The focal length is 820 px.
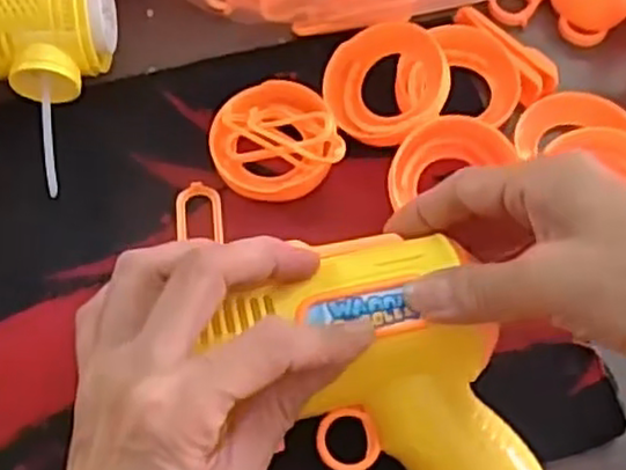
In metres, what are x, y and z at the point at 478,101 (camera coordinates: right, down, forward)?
(0.080, -0.065, 0.400)

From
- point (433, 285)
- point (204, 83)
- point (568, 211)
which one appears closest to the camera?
point (568, 211)

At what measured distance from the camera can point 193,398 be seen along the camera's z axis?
0.783ft

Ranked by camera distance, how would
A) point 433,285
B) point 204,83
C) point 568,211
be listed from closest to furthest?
point 568,211 < point 433,285 < point 204,83

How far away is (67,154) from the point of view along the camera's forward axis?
0.377 metres

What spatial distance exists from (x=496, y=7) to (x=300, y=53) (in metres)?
0.104

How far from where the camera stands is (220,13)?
42.1cm

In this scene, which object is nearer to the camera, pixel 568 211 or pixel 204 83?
pixel 568 211

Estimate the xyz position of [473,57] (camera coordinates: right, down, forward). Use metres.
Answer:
(0.079, -0.088, 0.406)

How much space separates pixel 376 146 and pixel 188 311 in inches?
6.07

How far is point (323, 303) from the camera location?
0.962ft

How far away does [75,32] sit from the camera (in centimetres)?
36.6

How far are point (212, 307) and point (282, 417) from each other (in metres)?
0.044

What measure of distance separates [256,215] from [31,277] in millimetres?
104

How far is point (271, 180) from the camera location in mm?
373

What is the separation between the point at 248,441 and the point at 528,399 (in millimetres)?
129

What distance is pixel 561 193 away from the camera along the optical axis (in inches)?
10.34

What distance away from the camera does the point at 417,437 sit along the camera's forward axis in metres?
0.304

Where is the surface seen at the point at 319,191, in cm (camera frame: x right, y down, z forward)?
(0.3, -2.0, 37.1)

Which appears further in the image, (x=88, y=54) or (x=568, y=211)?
(x=88, y=54)

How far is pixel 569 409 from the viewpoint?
33.3cm

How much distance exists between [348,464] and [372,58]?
7.58 inches

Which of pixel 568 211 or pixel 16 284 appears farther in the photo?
pixel 16 284
